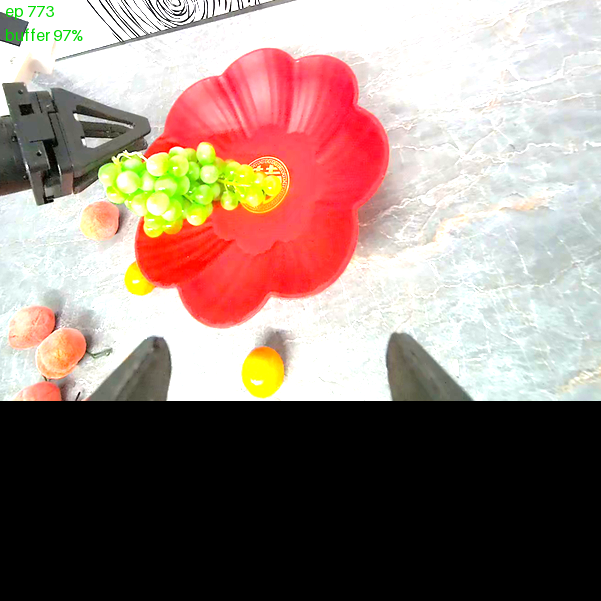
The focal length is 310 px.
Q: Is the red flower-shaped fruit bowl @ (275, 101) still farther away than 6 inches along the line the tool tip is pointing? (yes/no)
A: Yes
